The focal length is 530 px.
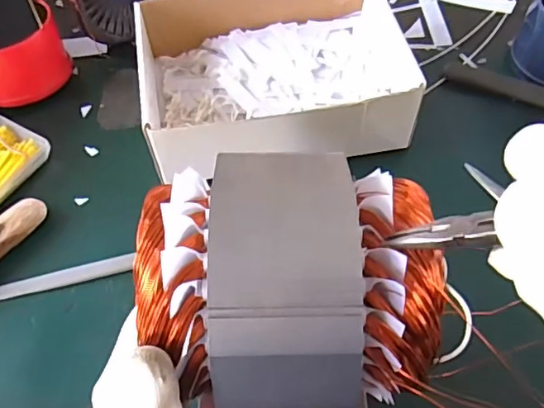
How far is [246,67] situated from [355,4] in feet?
0.467

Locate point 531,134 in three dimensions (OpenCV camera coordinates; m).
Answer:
(0.096, -0.026, 0.197)

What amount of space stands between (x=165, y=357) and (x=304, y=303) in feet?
0.228

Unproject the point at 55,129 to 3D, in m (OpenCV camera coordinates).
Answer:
(-0.217, -0.075, 0.542)

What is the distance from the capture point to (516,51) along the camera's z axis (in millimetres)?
580

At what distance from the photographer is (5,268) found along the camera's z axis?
18.37 inches

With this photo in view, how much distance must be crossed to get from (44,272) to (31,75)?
21.4 cm

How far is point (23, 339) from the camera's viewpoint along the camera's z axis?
419 mm

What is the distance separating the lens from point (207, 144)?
1.476ft

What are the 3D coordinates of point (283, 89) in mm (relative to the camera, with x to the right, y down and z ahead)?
(11, -111, 521)

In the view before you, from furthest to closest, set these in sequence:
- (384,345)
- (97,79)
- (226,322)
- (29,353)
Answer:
(97,79) > (29,353) > (384,345) > (226,322)

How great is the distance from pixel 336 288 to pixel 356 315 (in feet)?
0.051

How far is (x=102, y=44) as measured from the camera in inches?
24.01

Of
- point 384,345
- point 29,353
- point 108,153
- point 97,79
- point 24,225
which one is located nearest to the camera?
point 384,345

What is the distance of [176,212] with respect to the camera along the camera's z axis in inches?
10.71

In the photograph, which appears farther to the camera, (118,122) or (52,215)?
(118,122)

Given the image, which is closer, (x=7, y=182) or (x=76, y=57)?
(x=7, y=182)

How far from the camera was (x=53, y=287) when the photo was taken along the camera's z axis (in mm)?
458

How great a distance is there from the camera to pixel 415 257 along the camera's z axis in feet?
0.846

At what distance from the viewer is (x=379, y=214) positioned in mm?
272

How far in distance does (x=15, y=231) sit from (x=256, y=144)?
0.224m

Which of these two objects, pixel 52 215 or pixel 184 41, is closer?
pixel 52 215

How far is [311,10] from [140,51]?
0.630 feet
